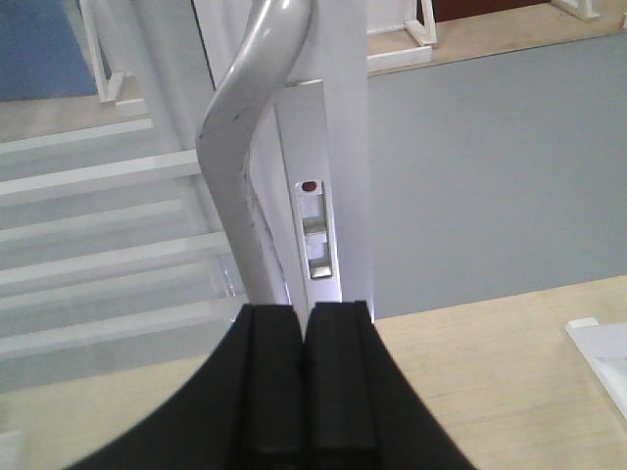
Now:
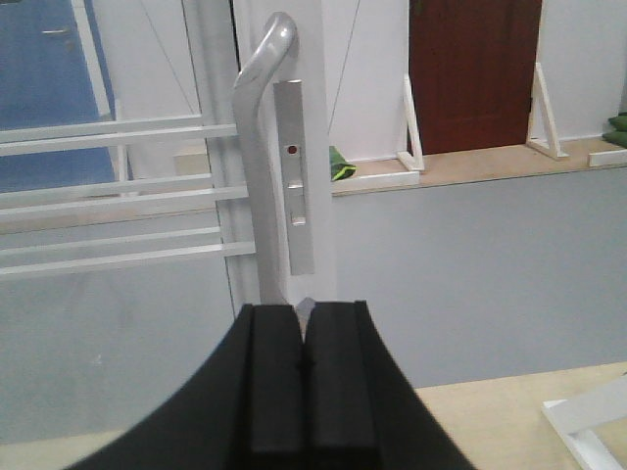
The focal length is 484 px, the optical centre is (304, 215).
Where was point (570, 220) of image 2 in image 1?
[600, 99]
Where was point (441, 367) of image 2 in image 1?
[457, 282]
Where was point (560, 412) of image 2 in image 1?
[588, 336]
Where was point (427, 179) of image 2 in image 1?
[440, 55]
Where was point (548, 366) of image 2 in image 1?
[572, 276]
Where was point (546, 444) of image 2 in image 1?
[570, 367]
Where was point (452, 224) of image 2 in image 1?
[468, 111]
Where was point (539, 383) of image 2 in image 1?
[563, 298]
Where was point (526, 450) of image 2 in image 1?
[549, 375]
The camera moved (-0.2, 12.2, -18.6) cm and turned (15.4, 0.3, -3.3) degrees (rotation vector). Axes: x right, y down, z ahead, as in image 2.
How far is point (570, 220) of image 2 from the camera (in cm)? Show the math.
In image 1: (600, 99)
Lens distortion: small
Without the rotation = (600, 99) rotated by (-15.4, -0.3, 3.3) degrees = (592, 248)
Parallax in y = 248 − 220 = 28 px
Pixels from centre = 248 − 215 = 33 px
Depth = (focal length × move down − pixels from centre × move ahead) / parallax = (484 × 12.2 − 33 × (-18.6)) / 28 = (5904.8 − (-613.8)) / 28 = 6518.6 / 28 = 232.8 cm
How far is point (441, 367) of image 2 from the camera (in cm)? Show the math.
In image 1: (457, 282)
Lens distortion: small
Without the rotation = (457, 282) rotated by (-15.4, -0.3, 3.3) degrees = (458, 433)
Parallax in y = 433 − 367 = 66 px
Pixels from centre = 433 − 215 = 218 px
Depth = (focal length × move down − pixels from centre × move ahead) / parallax = (484 × 12.2 − 218 × (-18.6)) / 66 = (5904.8 − (-4054.8)) / 66 = 9959.6 / 66 = 150.9 cm
